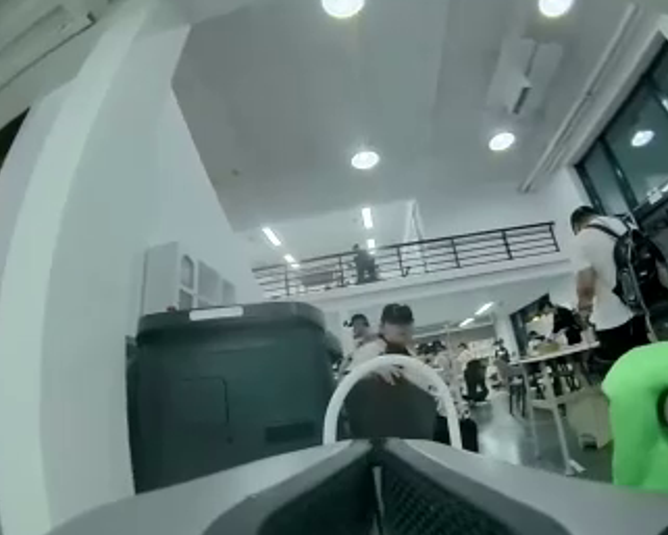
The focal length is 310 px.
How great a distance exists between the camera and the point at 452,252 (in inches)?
241.56

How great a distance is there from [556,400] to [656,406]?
82.01 inches

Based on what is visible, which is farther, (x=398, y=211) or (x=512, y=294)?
(x=398, y=211)

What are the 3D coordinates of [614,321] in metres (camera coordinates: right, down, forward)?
(1.452, 0.264, 1.227)

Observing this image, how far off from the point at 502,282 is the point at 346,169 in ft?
12.73

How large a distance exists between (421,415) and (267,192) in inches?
225.45

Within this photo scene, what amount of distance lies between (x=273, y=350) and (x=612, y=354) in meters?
1.74

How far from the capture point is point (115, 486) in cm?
53.1

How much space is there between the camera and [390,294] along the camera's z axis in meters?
6.11

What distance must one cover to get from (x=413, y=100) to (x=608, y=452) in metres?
5.36

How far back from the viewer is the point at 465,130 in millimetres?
5336

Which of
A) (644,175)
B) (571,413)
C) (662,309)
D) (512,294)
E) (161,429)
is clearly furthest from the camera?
(512,294)

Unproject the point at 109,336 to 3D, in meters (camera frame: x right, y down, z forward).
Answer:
(-0.531, 0.151, 0.658)

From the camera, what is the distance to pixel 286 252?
260.34 inches

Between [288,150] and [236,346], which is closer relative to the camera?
[236,346]

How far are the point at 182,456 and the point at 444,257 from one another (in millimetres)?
6166

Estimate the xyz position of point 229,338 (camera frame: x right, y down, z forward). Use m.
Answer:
(-0.265, 0.175, 0.769)

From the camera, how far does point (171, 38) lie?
1.05m

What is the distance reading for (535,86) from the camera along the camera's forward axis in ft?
13.96

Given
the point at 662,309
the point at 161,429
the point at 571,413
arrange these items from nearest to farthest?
1. the point at 161,429
2. the point at 662,309
3. the point at 571,413

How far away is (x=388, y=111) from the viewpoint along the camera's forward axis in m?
5.02

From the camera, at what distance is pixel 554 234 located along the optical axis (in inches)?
230.69

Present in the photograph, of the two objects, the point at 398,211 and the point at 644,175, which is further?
the point at 398,211
